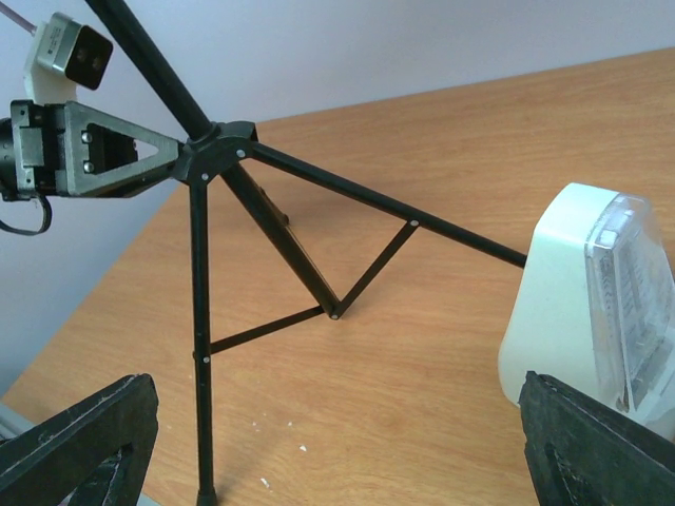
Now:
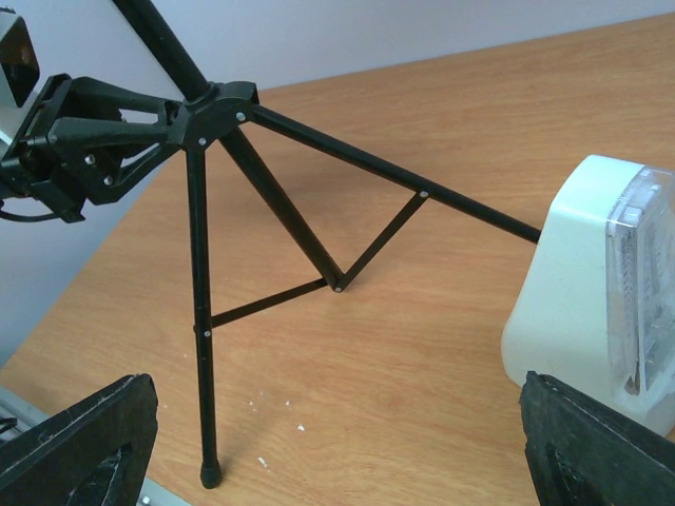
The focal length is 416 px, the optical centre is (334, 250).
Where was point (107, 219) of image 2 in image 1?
[115, 242]
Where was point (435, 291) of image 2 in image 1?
[434, 313]
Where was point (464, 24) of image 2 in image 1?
[461, 60]
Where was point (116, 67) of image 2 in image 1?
[130, 99]
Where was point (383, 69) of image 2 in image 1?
[385, 100]
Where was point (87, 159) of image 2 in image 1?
moved
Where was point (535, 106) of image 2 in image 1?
[530, 137]
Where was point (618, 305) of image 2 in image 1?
[602, 322]
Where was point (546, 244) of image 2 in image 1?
[533, 266]
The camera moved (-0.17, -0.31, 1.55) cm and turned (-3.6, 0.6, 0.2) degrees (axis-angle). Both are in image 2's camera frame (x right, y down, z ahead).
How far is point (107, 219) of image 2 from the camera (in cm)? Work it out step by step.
Same point in image 1: (115, 242)
Lens distortion: small
With the camera's turn undone = (115, 242) rotated by (3.6, -0.6, -0.2) degrees = (109, 216)
Parallax in y = 216 - 219 = -3 px, too small to triangulate
Depth: about 83.7 cm
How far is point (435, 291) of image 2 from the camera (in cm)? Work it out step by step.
Same point in image 1: (434, 313)
Lens distortion: small
With the camera's turn undone = (434, 313) rotated by (3.6, -0.6, -0.2) degrees = (429, 286)
Parallax in x = 429 - 435 = -6 px, too small to triangulate
Depth: about 41.2 cm
